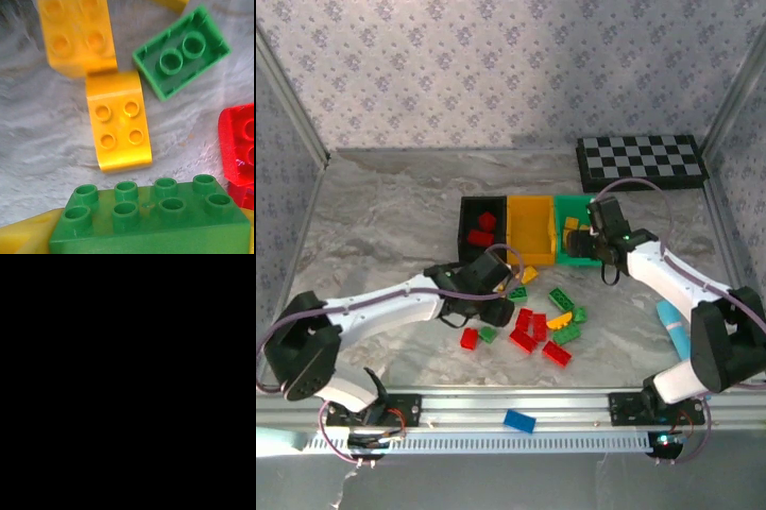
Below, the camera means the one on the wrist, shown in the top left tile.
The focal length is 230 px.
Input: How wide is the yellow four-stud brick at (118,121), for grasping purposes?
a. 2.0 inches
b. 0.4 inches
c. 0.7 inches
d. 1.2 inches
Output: d
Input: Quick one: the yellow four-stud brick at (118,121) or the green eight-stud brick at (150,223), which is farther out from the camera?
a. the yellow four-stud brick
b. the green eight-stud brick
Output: a
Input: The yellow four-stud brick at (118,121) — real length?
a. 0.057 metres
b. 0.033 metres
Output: a
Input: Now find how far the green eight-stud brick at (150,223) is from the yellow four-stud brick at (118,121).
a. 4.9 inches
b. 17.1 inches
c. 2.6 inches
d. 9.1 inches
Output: c
